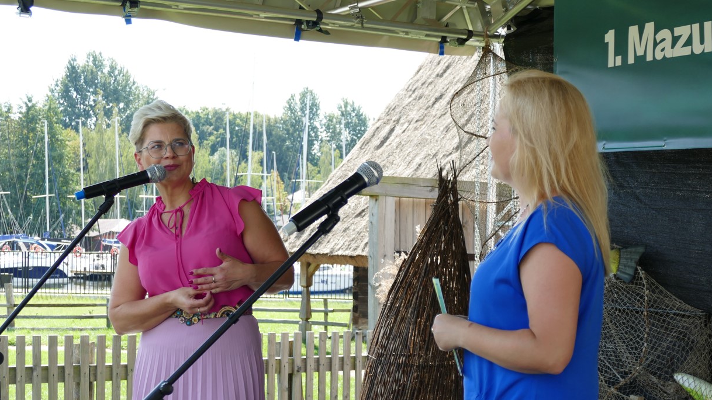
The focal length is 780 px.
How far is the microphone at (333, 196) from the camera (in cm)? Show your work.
Opposite edges: (282, 237), (379, 164)
Actual span parallel to the image plane ~ 35.6 cm
Span in pixels = sqrt((379 - 282)**2 + (237 - 164)**2) = 121 px
Distance from the camera = focal length * actual span / span in pixels = 780 * 35.6 / 121 = 229.5 cm
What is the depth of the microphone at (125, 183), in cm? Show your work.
Opposite edges: (77, 199), (165, 170)
Actual span parallel to the image plane ~ 32.7 cm
Span in pixels = sqrt((165 - 77)**2 + (199 - 170)**2) = 93 px
Distance from the camera = focal length * actual span / span in pixels = 780 * 32.7 / 93 = 274.3 cm
